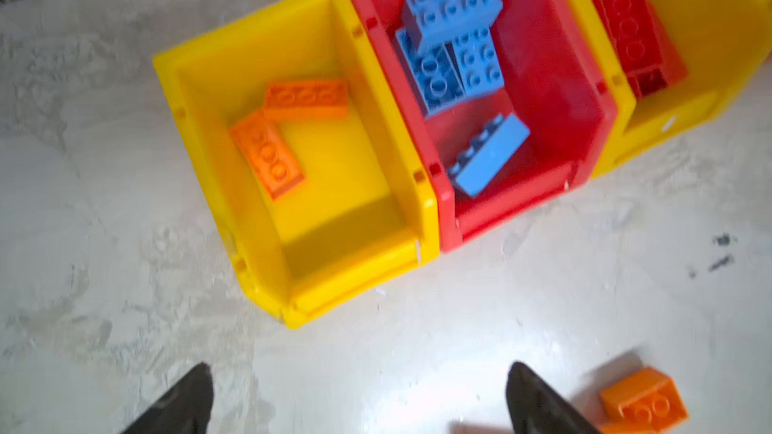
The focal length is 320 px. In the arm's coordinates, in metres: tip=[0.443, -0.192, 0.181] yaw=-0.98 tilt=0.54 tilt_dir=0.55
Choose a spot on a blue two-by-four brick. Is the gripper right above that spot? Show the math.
Blue two-by-four brick: pixel (449, 9)
Where the gripper would land: (350, 286)
Gap right in the picture ≈ 0.070 m
Gap up in the picture ≈ 0.181 m
Picture right, in the arm's axes = (cos(yaw), sin(yaw)) = (cos(-0.98), sin(-0.98)) = (0.557, -0.830)
Picture up, in the arm's axes = (-sin(yaw), cos(yaw)) = (0.830, 0.557)
Move = gap right × picture right + gap up × picture up = 0.070 × (0.557, -0.830) + 0.181 × (0.830, 0.557) = (0.189, 0.043) m
New position = tip + move = (0.443, -0.192) + (0.189, 0.043) = (0.632, -0.149) m
Distance to move = √(0.189² + 0.043²) = 0.194 m
Lined up (within 0.02 m)? 0.194 ≥ 0.02, so no
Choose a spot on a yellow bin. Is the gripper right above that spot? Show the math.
Yellow bin: pixel (315, 245)
Where the gripper would land: (350, 286)
Gap right in the picture ≈ -0.028 m
Gap up in the picture ≈ 0.025 m
Picture right, in the arm's axes = (cos(yaw), sin(yaw)) = (cos(-0.98), sin(-0.98)) = (0.557, -0.830)
Picture up, in the arm's axes = (-sin(yaw), cos(yaw)) = (0.830, 0.557)
Move = gap right × picture right + gap up × picture up = -0.028 × (0.557, -0.830) + 0.025 × (0.830, 0.557) = (0.005, 0.037) m
New position = tip + move = (0.443, -0.192) + (0.005, 0.037) = (0.448, -0.155) m
Distance to move = √(0.005² + 0.037²) = 0.037 m
Lined up (within 0.02 m)? 0.037 ≥ 0.02, so no
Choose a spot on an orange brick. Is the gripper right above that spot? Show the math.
Orange brick: pixel (255, 134)
Where the gripper would land: (350, 286)
Gap right in the picture ≈ -0.073 m
Gap up in the picture ≈ 0.107 m
Picture right, in the arm's axes = (cos(yaw), sin(yaw)) = (cos(-0.98), sin(-0.98)) = (0.557, -0.830)
Picture up, in the arm's axes = (-sin(yaw), cos(yaw)) = (0.830, 0.557)
Move = gap right × picture right + gap up × picture up = -0.073 × (0.557, -0.830) + 0.107 × (0.830, 0.557) = (0.048, 0.120) m
New position = tip + move = (0.443, -0.192) + (0.048, 0.120) = (0.491, -0.072) m
Distance to move = √(0.048² + 0.120²) = 0.129 m
Lined up (within 0.02 m)? 0.129 ≥ 0.02, so no
